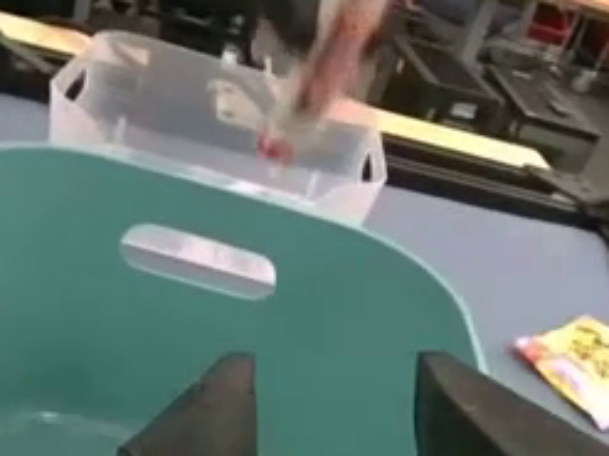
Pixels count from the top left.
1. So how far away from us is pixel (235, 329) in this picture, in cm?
Its depth is about 31.3 centimetres.
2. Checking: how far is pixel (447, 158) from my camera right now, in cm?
Maybe 70.2 centimetres.
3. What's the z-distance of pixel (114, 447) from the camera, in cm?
32.1 centimetres, roughly.
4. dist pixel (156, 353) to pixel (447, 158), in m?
roughly 0.439 metres
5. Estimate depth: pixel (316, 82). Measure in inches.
Roughly 7.0 inches from the viewpoint.
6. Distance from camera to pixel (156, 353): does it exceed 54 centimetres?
no
